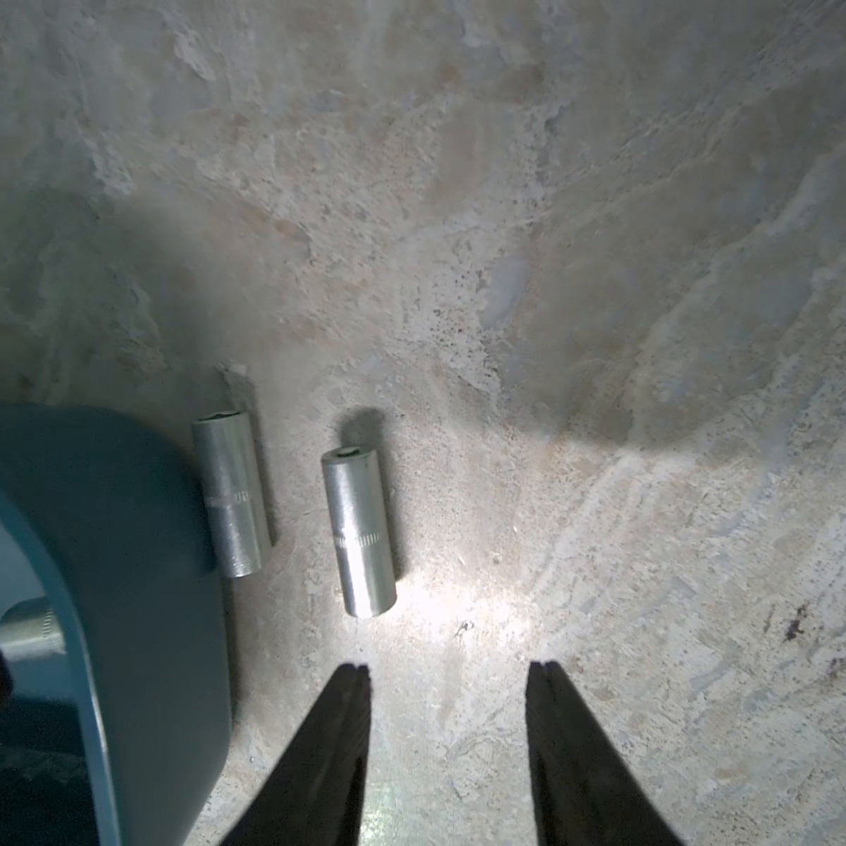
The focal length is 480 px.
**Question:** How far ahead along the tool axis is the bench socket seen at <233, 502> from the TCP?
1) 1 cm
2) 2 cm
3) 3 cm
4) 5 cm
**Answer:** 4) 5 cm

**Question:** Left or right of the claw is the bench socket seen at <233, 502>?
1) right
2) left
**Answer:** 2) left

